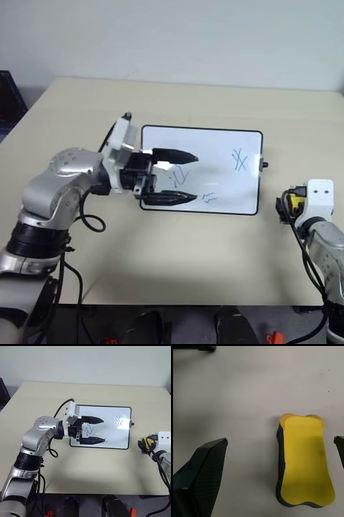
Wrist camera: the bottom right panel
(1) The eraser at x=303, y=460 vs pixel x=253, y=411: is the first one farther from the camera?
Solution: no
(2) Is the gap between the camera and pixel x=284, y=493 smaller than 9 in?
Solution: yes
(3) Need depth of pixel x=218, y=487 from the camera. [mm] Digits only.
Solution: 88
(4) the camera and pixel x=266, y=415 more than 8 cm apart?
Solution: yes
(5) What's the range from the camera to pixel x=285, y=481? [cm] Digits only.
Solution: 10.7
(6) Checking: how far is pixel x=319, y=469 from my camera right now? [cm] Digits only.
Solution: 11.1
